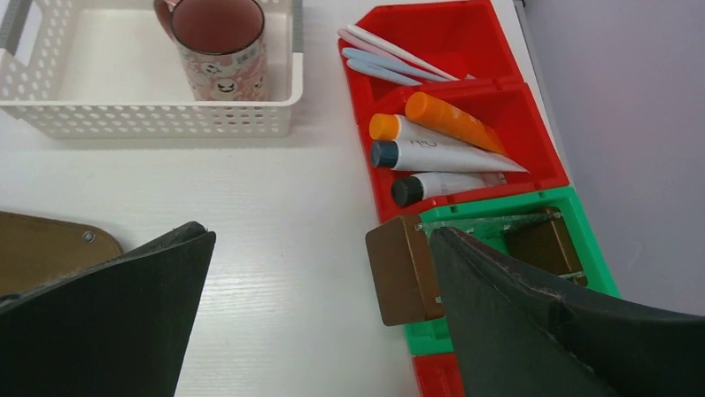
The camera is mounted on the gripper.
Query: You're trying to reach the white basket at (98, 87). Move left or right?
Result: left
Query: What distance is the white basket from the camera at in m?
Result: 0.449
